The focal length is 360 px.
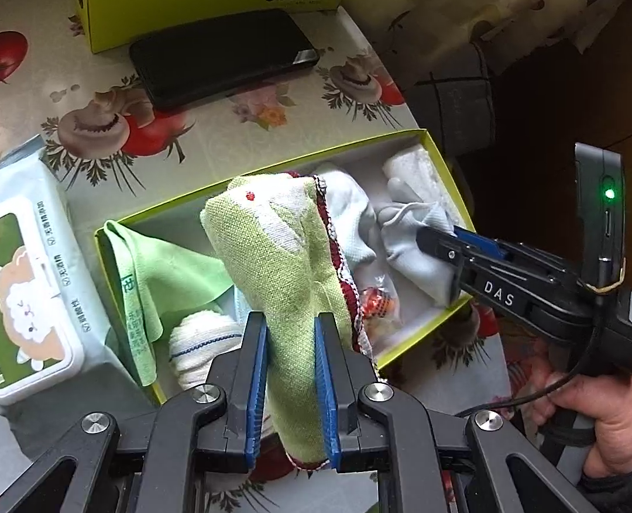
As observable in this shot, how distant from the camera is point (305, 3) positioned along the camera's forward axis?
1.016ft

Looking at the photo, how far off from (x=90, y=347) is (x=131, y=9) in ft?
0.80

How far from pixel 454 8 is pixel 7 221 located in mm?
499

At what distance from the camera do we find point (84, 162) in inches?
8.33

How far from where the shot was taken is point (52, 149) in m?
0.20

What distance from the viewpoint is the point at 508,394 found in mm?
342

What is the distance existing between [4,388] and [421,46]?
1.774ft

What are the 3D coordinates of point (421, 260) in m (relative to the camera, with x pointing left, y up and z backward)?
(-0.079, -0.004, -0.262)

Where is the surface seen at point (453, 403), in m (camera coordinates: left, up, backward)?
(-0.133, -0.141, -0.307)

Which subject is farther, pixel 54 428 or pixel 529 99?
pixel 529 99

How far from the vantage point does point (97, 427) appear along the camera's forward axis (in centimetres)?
6.2

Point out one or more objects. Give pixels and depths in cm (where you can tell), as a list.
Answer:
- green cloth (167, 267): 19.2 cm
- phone (225, 54): 26.4 cm
- green towel (284, 273): 11.5 cm
- wipes pack (9, 296): 12.6 cm
- small white roll (202, 349): 18.5 cm
- open box (450, 176)

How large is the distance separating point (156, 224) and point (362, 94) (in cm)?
23.7

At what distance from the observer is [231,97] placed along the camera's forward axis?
26.9 cm

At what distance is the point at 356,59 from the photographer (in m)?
0.34

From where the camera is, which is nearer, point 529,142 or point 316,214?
point 316,214

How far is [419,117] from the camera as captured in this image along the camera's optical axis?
591 mm

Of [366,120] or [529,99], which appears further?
[529,99]
